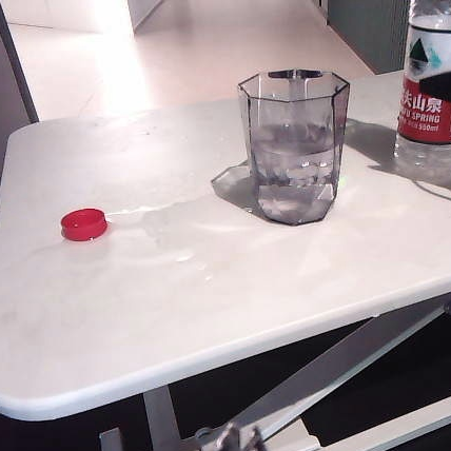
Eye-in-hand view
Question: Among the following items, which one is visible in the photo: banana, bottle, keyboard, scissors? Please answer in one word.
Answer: Bottle

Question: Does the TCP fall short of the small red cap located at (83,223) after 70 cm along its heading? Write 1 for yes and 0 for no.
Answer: 0

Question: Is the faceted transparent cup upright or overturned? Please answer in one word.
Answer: Upright

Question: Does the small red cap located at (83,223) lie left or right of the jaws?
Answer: left

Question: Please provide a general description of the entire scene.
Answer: A white table with a folding metal frame stands indoors and holds a faceted, tinted transparent cup, a small red cap and a plastic bottle with a red label. There appears to be some liquid on the tabletop, and a brightly lit floor is visible in the background.

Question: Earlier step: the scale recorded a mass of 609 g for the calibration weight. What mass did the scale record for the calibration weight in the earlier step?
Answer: The scale recorded a mass of 609 g for the calibration weight.

